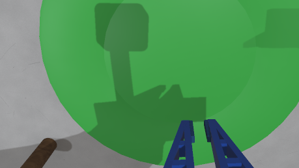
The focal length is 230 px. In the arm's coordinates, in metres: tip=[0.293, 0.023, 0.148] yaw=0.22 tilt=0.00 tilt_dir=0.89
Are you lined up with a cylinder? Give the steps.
Cylinder: at (33, 164)
Spot straight below the gripper: (187, 61)
Gap right in the picture ≈ -0.161 m
Gap up in the picture ≈ -0.091 m
Picture right, in the arm's axes = (cos(yaw), sin(yaw)) = (cos(0.22), sin(0.22)) = (0.976, 0.218)
Picture up, in the arm's axes = (-sin(yaw), cos(yaw)) = (-0.218, 0.976)
Move = gap right × picture right + gap up × picture up = -0.161 × (0.976, 0.218) + (-0.091) × (-0.218, 0.976) = (-0.137, -0.124) m
New position = tip + move = (0.293, 0.023) + (-0.137, -0.124) = (0.156, -0.101) m
Distance to move = √((-0.137)² + (-0.124)²) = 0.185 m
Lined up (within 0.02 m)? 0.185 ≥ 0.02, so no
